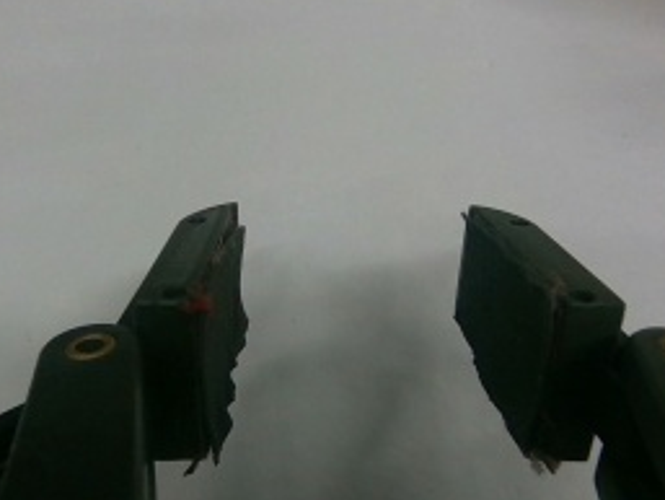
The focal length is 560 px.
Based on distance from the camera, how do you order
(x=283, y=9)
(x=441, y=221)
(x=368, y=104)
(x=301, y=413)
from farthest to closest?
(x=283, y=9)
(x=368, y=104)
(x=441, y=221)
(x=301, y=413)

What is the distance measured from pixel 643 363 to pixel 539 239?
1.04 inches

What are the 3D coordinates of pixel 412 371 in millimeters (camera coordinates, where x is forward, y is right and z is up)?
(119, 16, -25)

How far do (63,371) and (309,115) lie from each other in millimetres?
111

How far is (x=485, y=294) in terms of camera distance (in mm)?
90

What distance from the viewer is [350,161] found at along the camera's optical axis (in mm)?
149

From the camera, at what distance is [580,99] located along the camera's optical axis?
0.544ft

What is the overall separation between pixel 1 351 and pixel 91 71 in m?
0.09

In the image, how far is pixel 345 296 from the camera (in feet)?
0.42

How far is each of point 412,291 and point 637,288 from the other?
5.2 cm

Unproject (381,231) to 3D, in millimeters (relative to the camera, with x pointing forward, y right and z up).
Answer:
(137, 12, 4)

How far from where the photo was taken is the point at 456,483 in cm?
10.7

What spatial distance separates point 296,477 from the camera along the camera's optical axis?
0.11m

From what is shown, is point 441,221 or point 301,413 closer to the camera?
point 301,413

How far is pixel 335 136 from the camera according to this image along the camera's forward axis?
0.504ft

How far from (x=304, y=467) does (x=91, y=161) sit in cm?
9.5

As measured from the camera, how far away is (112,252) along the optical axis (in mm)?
130

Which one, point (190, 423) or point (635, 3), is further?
point (635, 3)

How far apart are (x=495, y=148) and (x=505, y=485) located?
8.6 centimetres

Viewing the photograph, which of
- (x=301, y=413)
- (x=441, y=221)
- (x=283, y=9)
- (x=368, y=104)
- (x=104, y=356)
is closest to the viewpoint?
(x=104, y=356)

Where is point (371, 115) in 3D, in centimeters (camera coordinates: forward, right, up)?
(15.8, 1.1, 3.8)

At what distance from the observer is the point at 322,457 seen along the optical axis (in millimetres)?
108

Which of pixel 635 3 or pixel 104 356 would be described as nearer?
pixel 104 356
